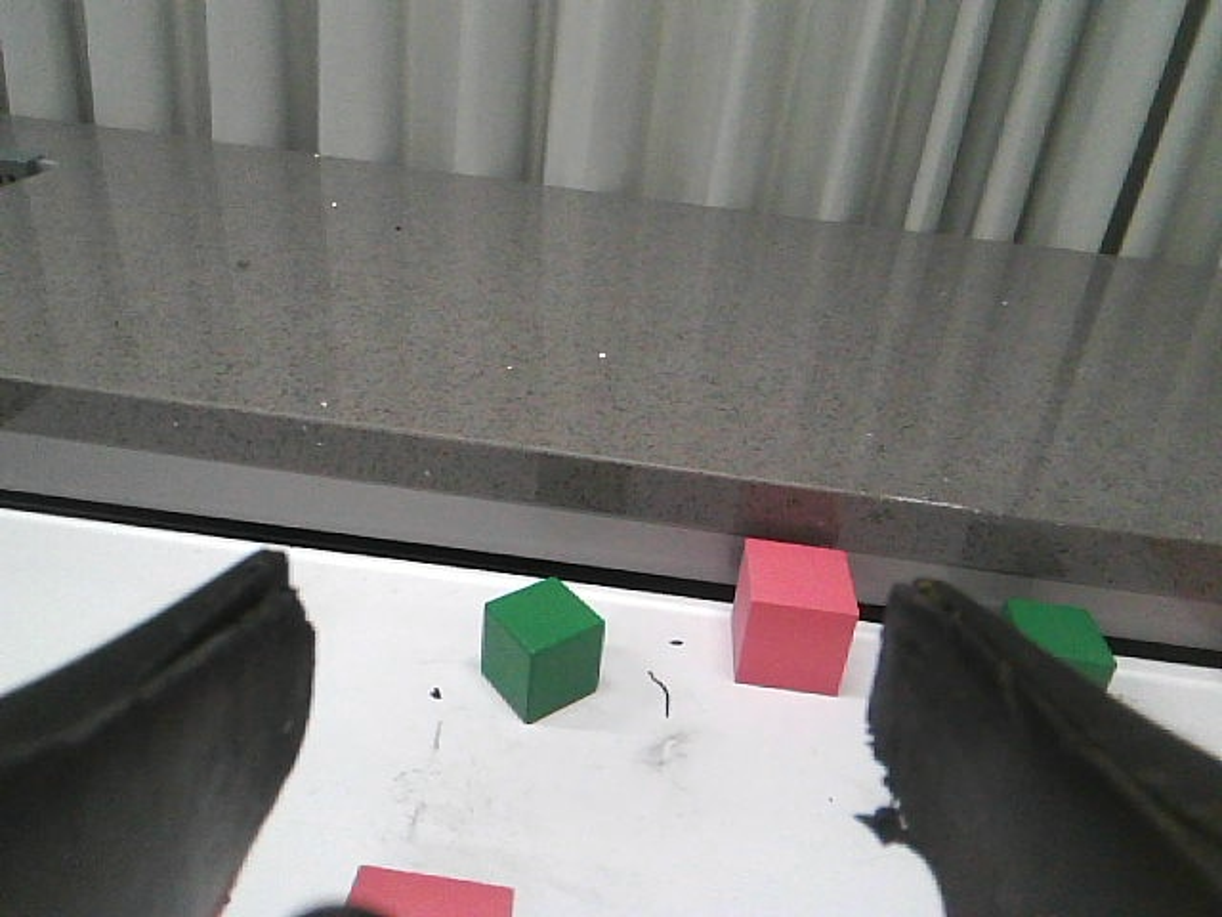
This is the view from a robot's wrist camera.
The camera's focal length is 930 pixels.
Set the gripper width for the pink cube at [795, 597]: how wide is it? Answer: around 7.0 cm
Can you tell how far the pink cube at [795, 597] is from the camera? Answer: around 52.1 cm
